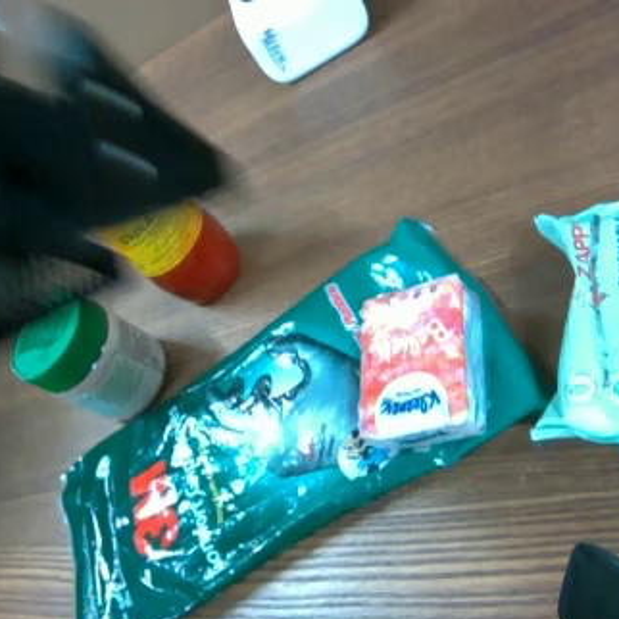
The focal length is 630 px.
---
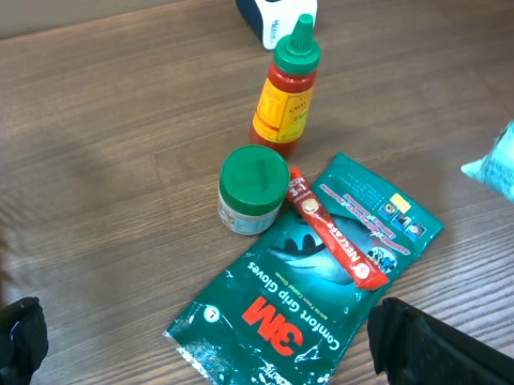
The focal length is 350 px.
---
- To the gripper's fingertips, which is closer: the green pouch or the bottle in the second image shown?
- The green pouch.
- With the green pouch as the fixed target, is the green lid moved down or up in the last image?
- Down.
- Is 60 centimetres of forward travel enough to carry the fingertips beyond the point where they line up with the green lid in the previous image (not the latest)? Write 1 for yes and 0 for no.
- 1
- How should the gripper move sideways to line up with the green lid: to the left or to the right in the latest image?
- Right.
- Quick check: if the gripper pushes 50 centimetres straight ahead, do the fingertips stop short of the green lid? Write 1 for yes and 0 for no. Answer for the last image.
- 0
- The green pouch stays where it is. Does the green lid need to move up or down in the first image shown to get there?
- Down.
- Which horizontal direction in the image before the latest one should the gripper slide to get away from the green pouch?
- Right.
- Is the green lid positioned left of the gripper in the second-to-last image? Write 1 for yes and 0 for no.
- 1
